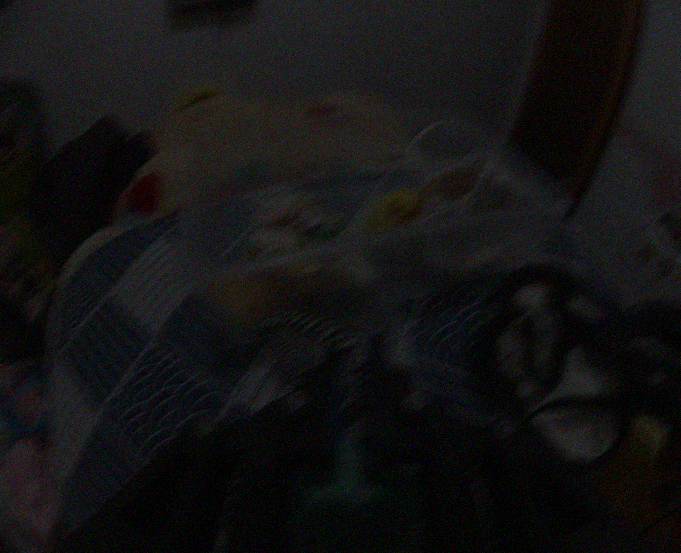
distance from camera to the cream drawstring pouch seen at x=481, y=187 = 158 mm
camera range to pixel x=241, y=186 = 257 mm
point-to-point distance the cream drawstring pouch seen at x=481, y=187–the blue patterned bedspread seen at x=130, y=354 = 252 mm
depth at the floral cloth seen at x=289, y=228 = 163 mm
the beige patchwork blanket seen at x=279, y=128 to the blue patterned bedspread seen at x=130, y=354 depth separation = 68 mm
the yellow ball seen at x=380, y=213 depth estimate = 194 mm
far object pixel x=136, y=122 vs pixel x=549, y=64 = pixel x=549, y=64
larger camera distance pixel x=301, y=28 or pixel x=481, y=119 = pixel x=481, y=119
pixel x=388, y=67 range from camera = 1295 mm
